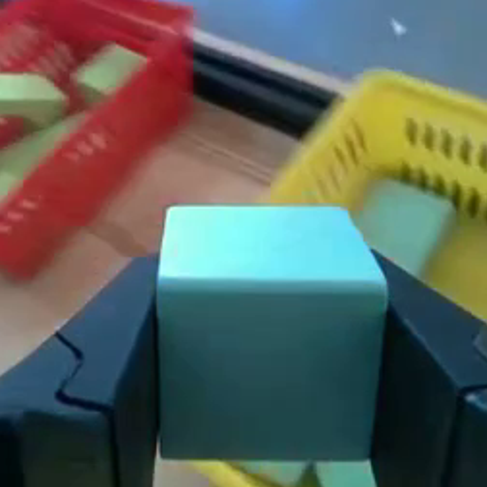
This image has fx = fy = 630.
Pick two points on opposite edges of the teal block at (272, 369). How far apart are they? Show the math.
Physical size: about 3.7 cm
Edge pixels: (272, 207), (272, 458)
Apparent size = 458 - 207 = 251 px
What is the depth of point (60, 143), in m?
0.257
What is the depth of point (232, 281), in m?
0.080
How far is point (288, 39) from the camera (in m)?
1.726
